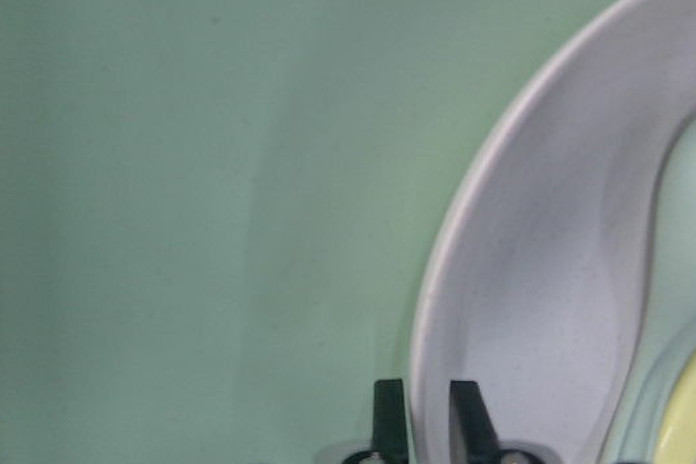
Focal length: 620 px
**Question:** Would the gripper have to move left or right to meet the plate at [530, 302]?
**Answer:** Right, no doubt.

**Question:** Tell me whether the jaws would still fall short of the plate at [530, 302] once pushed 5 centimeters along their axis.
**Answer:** Nope.

